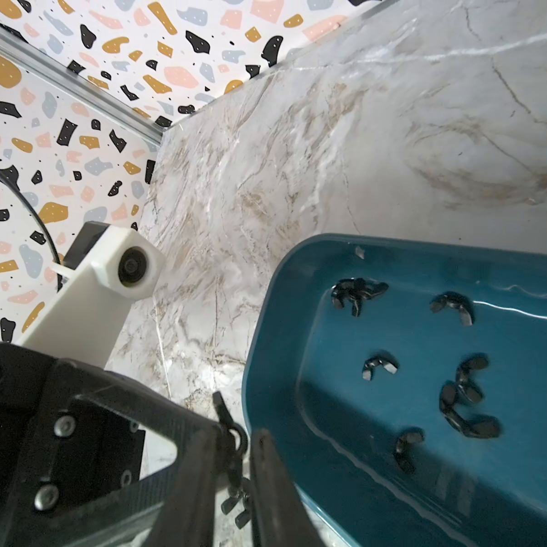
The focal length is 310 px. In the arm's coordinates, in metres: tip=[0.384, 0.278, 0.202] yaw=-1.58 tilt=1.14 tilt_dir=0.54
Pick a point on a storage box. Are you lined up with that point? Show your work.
Storage box: pixel (257, 360)
Going straight down, the gripper lands at: (436, 435)
Offset right in the picture ≈ -0.105 m
Offset up in the picture ≈ 0.050 m
Picture right, in the arm's axes = (cos(yaw), sin(yaw)) = (cos(-1.58), sin(-1.58)) = (-0.009, -1.000)
Picture up, in the arm's axes = (-sin(yaw), cos(yaw)) = (1.000, -0.009)
Move = offset right * picture right + offset up * picture up = -0.105 * (-0.009, -1.000) + 0.050 * (1.000, -0.009) = (0.051, 0.105) m
New position = tip + move = (0.384, 0.278) + (0.051, 0.105) = (0.435, 0.383) m
Length of the move = sqrt(0.051^2 + 0.105^2) = 0.117 m
Lined up (within 0.02 m)? 0.117 >= 0.02, so no
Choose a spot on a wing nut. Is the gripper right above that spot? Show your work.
Wing nut: pixel (235, 473)
Going straight down, the gripper lands at: (436, 435)
Offset right in the picture ≈ -0.003 m
Offset up in the picture ≈ -0.007 m
Picture right, in the arm's axes = (cos(yaw), sin(yaw)) = (cos(-1.58), sin(-1.58)) = (-0.009, -1.000)
Picture up, in the arm's axes = (-sin(yaw), cos(yaw)) = (1.000, -0.009)
Move = offset right * picture right + offset up * picture up = -0.003 * (-0.009, -1.000) + (-0.007) * (1.000, -0.009) = (-0.007, 0.003) m
New position = tip + move = (0.384, 0.278) + (-0.007, 0.003) = (0.377, 0.281) m
Length of the move = sqrt((-0.007)^2 + 0.003^2) = 0.008 m
Lined up (within 0.02 m)? 0.008 < 0.02, so yes
